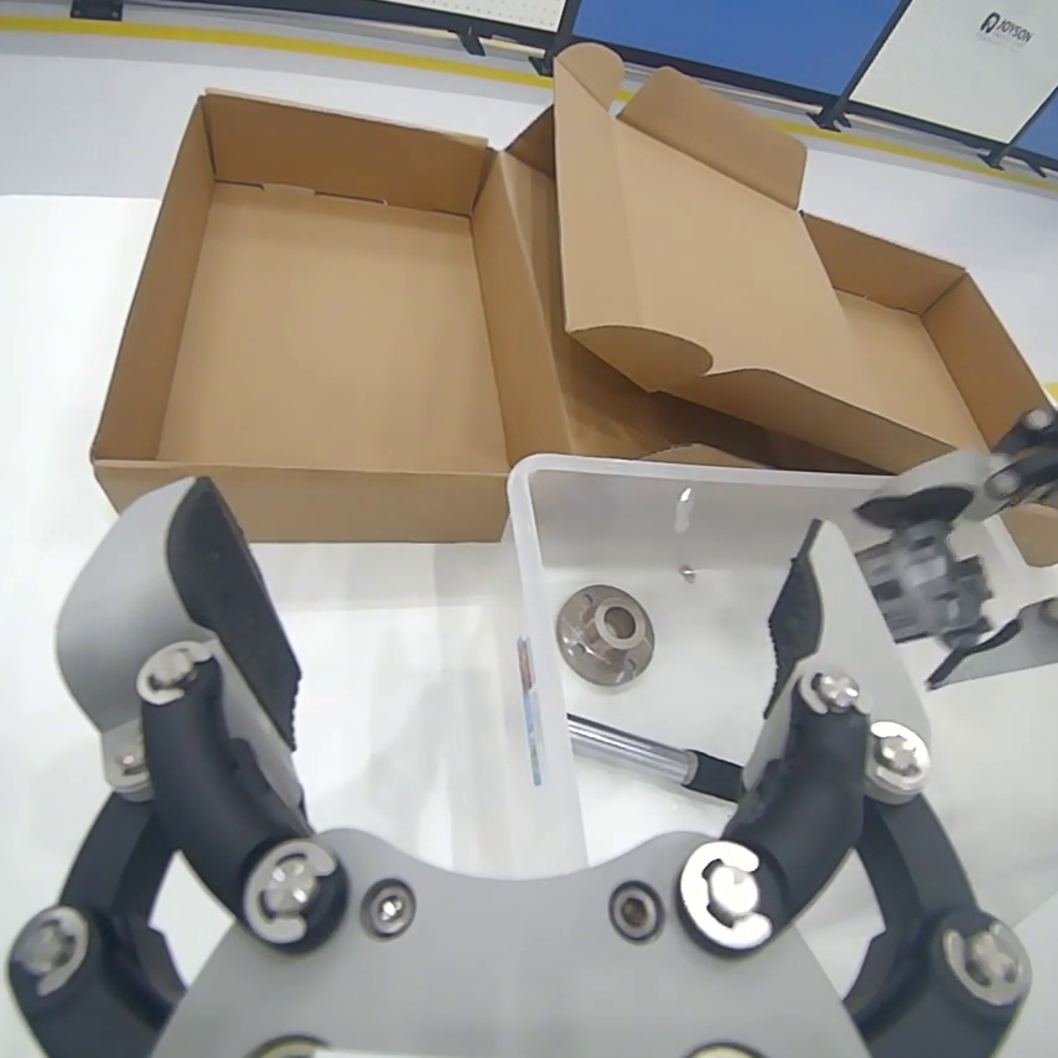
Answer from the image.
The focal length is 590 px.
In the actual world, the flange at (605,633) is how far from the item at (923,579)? 0.149 meters
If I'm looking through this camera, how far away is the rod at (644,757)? 0.297 meters
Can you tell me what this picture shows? A robot gripper reaches over a white surface with open cardboard boxes and a translucent plastic bin holding metal parts, while another gripper is at the right.
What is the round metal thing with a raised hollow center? It is a metal flange with a hub in the middle.
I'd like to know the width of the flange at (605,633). 0.057 meters
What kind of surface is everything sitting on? A plain white surface
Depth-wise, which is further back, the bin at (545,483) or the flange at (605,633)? the flange
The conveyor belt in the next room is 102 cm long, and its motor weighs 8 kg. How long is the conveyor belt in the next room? 102 cm
